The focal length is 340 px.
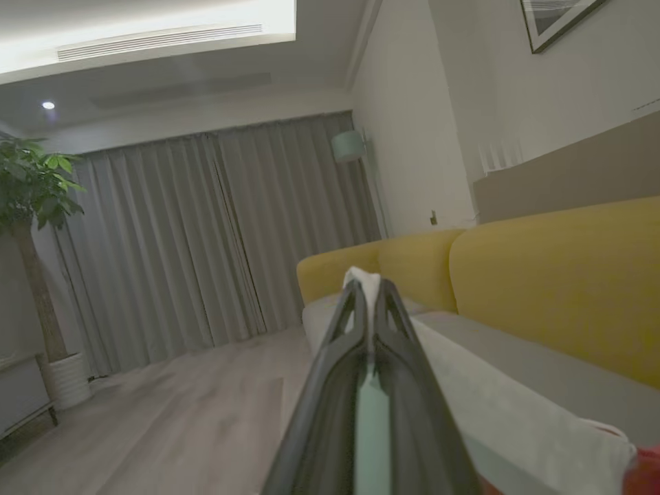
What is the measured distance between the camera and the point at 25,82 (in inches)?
104.10

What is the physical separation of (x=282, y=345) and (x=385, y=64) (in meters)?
2.292

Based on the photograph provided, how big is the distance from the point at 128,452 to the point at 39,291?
5.405ft

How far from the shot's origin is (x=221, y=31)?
258.2 cm

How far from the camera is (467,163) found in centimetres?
166.0

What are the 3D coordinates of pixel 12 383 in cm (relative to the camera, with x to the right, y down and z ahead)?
(-177.3, 76.0, 195.3)

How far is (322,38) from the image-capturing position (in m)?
2.783

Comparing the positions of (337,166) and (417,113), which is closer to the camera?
(417,113)

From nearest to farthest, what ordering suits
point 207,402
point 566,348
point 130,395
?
point 566,348 → point 207,402 → point 130,395

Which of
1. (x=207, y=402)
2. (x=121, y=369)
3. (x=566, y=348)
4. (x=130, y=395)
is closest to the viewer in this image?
(x=566, y=348)

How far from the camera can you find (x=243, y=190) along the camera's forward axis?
344.3cm

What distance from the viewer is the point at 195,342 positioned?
335.3 cm

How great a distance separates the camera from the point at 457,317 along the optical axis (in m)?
1.215

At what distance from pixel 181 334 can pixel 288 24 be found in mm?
2854

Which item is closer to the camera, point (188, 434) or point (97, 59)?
point (188, 434)

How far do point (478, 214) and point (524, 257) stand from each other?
31.04 inches

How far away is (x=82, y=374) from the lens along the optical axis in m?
2.607

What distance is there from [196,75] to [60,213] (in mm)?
1516

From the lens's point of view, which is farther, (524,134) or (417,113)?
(417,113)

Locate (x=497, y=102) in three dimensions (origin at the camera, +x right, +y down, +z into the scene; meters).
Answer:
(0.871, -0.761, 1.680)

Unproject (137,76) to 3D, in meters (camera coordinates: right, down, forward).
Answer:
(-1.528, -1.362, 2.858)

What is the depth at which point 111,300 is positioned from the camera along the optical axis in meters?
3.303

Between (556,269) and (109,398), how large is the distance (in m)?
2.947
